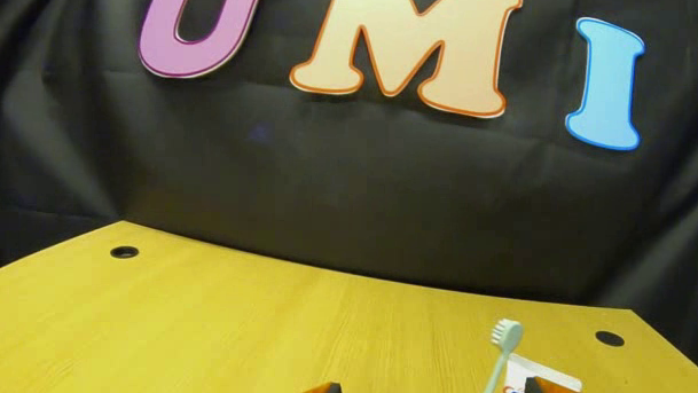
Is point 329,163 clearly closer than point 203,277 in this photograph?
No

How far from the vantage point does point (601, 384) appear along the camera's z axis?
309 mm

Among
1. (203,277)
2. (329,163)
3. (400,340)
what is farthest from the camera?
(329,163)

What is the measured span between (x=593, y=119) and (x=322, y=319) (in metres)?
0.56

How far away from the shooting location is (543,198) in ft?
1.81

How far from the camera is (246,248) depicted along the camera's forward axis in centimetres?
63.9

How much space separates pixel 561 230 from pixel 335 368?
463 millimetres

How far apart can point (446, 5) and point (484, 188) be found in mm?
360

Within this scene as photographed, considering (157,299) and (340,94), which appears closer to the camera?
(157,299)

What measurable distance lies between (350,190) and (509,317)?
0.34m

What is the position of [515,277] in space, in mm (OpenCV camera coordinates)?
(292, 164, 588)

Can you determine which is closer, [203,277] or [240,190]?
[203,277]

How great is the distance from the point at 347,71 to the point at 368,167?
0.18 meters

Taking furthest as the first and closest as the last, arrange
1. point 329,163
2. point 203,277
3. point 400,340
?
point 329,163
point 203,277
point 400,340

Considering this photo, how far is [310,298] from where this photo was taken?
0.51m

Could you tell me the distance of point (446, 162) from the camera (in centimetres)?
56.1

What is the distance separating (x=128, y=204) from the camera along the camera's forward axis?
2.177ft

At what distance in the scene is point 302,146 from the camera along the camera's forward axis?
58.8 centimetres

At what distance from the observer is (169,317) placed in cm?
39.2

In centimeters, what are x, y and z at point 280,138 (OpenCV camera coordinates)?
(-11.5, -10.8, 59.0)

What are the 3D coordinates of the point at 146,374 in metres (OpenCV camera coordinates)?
(-0.211, 0.180, 0.279)

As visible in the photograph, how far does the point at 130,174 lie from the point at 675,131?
3.497 feet

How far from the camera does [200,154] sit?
61.6 centimetres
